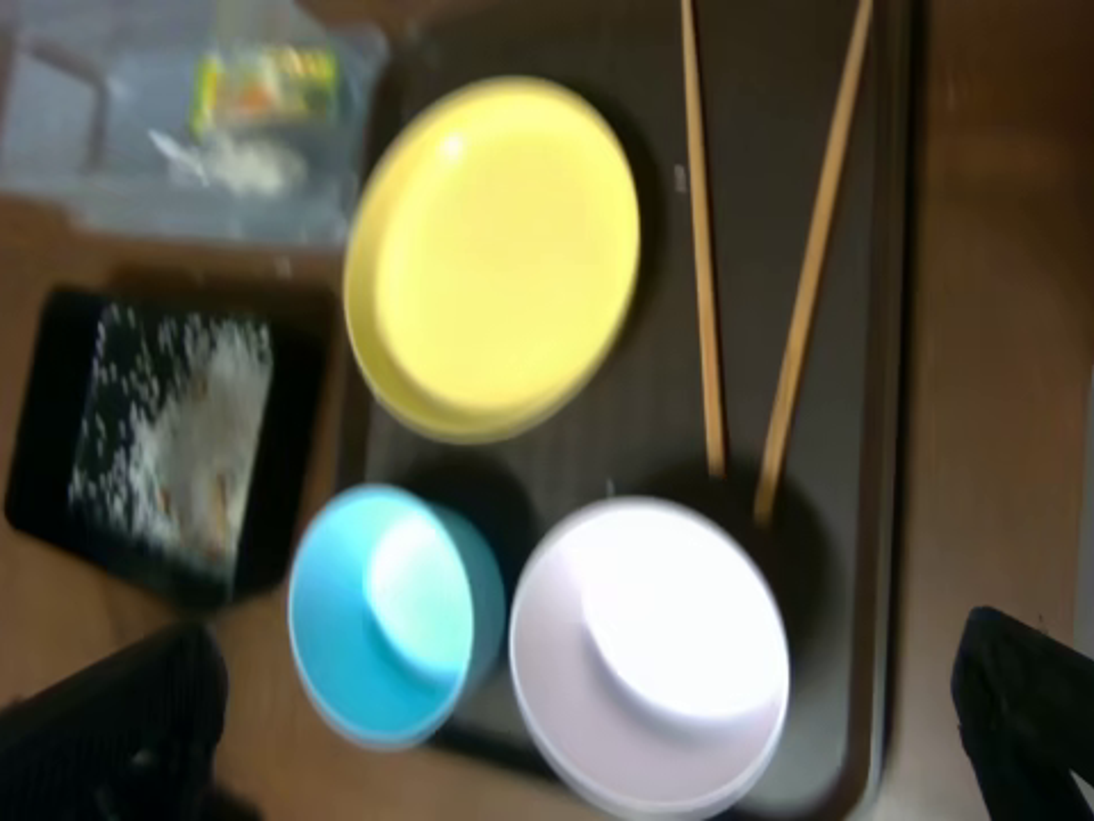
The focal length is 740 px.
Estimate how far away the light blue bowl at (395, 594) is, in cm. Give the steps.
Real size ≈ 12.3 cm
Opposite edges: (342, 734), (437, 507)
Size in the image = √((437 - 342)² + (734 - 507)²) = 246 px
Distance from the camera = focal length · real size / size in the image = 740 · 12.3 / 246 = 37.0 cm
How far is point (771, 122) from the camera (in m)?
0.334
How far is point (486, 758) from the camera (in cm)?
37.3
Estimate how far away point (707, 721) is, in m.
0.313
